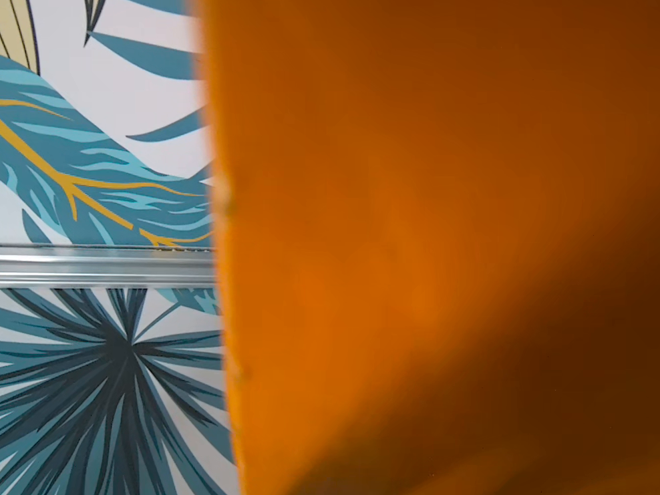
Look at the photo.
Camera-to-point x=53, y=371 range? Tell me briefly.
Depth: 46.5 cm.
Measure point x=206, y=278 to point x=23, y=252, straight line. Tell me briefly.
Just about 19.0 cm.
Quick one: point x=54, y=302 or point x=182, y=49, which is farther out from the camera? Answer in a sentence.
That would be point x=54, y=302.
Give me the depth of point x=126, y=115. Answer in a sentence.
Point x=126, y=115 sits about 36.4 cm away.
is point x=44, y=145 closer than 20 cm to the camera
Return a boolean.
false
